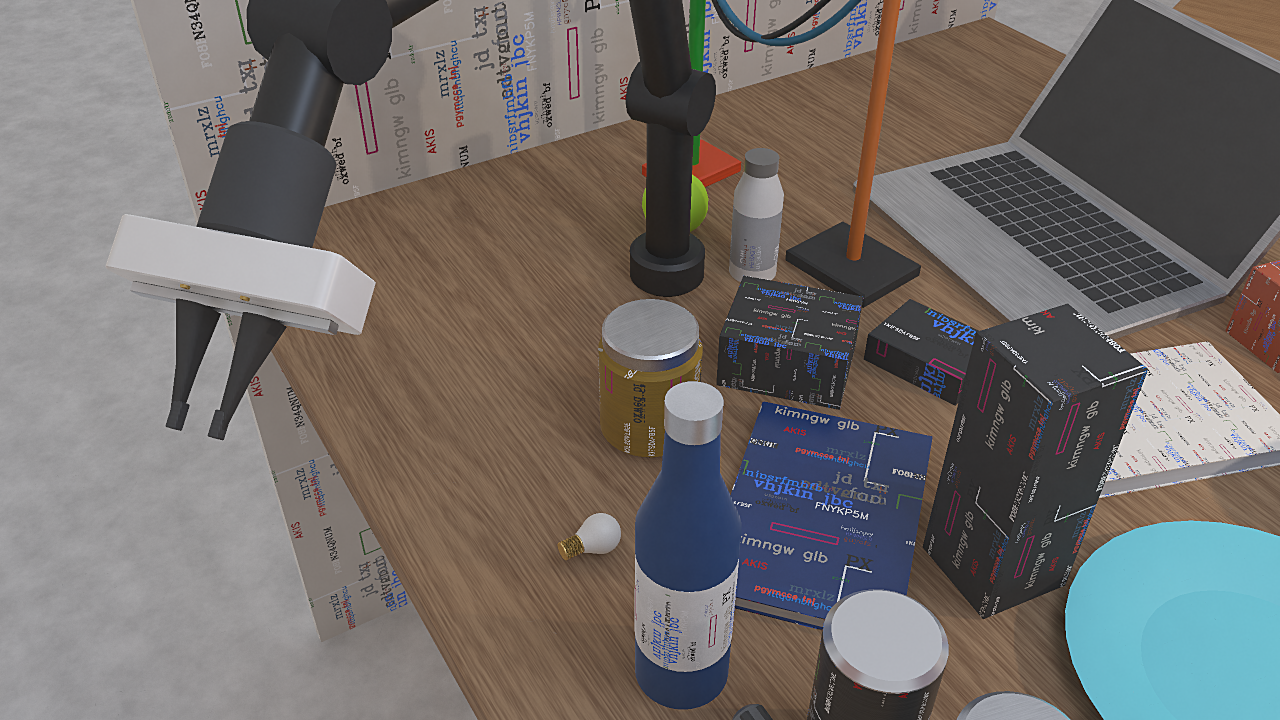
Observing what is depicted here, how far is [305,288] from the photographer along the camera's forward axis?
0.554m

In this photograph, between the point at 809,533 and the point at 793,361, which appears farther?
the point at 793,361

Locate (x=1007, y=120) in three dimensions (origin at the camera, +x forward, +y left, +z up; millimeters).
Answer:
(1289, -420, 274)

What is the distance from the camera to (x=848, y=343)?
0.892m

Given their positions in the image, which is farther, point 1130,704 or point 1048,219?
point 1048,219

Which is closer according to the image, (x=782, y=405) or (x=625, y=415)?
(x=625, y=415)

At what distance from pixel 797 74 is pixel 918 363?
1.894 ft

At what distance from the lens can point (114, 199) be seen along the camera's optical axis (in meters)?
2.352

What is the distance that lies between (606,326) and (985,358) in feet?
0.917

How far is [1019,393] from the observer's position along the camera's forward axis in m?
0.653

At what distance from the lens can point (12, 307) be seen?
2.067 meters

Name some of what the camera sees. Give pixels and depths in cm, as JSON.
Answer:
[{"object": "box", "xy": [1029, 455], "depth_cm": 66.0}, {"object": "bottle", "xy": [686, 558], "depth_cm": 61.1}]

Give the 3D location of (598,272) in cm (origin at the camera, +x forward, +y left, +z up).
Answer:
(105.8, 3.9, 8.2)

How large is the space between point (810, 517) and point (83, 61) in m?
2.695

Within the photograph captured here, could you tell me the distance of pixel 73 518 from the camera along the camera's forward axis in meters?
1.673

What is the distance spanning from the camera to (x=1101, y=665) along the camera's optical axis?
71.1 cm

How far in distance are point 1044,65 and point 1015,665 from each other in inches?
35.98

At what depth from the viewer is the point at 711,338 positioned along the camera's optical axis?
98.3cm
